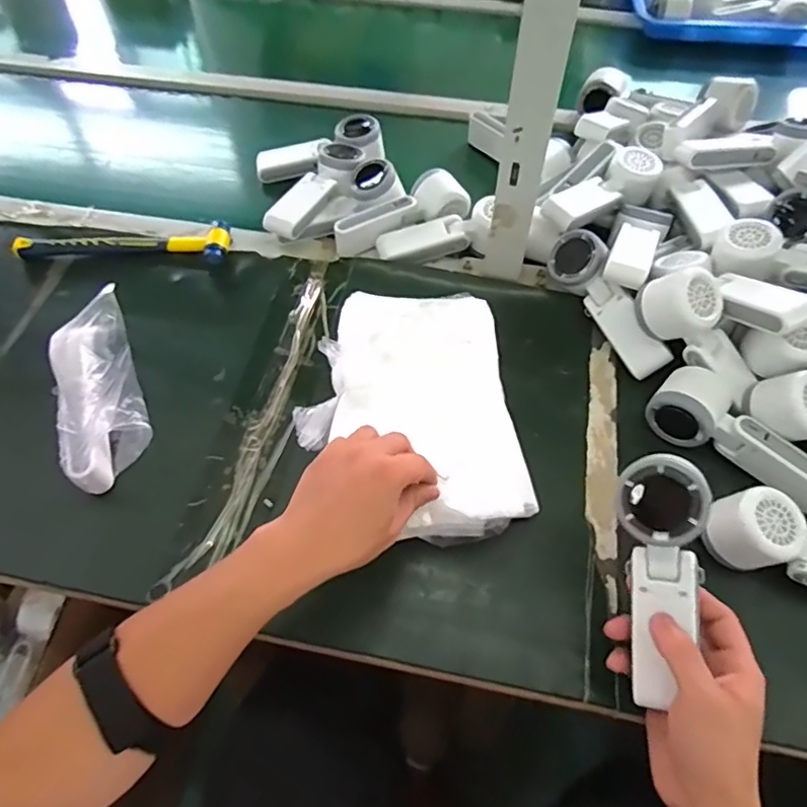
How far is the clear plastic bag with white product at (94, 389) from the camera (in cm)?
53.2
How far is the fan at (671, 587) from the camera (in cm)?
38.4
